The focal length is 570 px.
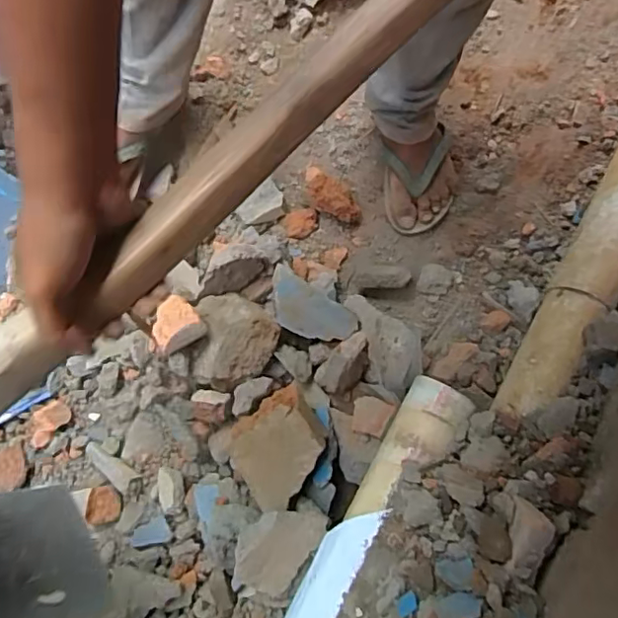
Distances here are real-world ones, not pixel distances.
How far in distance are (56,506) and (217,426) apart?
221 millimetres

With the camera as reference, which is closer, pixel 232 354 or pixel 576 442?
pixel 576 442

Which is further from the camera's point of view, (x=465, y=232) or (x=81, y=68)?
(x=465, y=232)

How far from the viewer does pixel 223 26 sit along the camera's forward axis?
968 millimetres

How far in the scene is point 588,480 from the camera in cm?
54.1

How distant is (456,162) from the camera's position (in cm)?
90.8

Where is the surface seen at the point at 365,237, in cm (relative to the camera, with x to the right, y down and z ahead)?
(8.8, -11.1, 88.9)

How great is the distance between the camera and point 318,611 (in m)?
0.56

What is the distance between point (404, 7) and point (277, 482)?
0.50m

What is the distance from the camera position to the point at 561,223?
2.924 feet

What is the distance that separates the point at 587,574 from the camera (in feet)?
1.55

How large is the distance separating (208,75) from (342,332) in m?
0.50

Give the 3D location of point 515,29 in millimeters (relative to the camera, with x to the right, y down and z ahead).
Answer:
(350, -474, 968)

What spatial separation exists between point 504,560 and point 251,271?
0.47 meters

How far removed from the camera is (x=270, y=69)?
98.2 centimetres

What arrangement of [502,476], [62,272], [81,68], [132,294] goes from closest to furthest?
[81,68], [62,272], [132,294], [502,476]

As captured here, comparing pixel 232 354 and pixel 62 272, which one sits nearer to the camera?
pixel 62 272

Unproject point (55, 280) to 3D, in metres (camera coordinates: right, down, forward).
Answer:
(-0.154, -0.017, 0.347)

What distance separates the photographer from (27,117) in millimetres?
318

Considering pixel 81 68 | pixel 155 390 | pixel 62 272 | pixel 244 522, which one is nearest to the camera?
pixel 81 68

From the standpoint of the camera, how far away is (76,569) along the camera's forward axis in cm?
55.5

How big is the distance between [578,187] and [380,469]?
58.7 centimetres

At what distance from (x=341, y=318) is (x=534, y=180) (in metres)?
0.40
